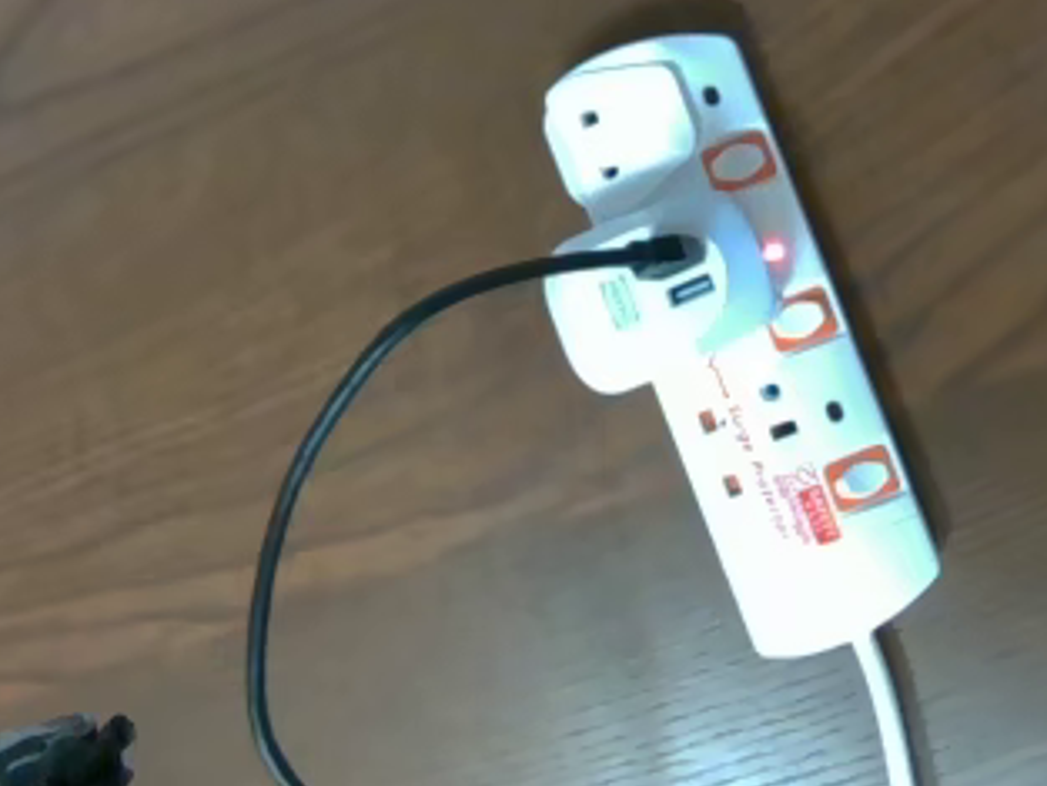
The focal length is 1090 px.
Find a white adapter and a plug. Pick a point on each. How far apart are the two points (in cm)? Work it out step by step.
White adapter: pixel (727, 329), depth ≈ 32.9 cm
Plug: pixel (647, 316), depth ≈ 32.8 cm
Difference in the image plane ≈ 2.5 cm
Depth difference = 32.9 − 32.8 = 0.1 cm
Distance = √(difference in the image plane² + depth difference²) = √(2.5² + 0.1²) = 2.5 cm
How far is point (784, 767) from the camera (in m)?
0.385
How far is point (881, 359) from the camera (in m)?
0.369
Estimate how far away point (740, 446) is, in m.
0.354
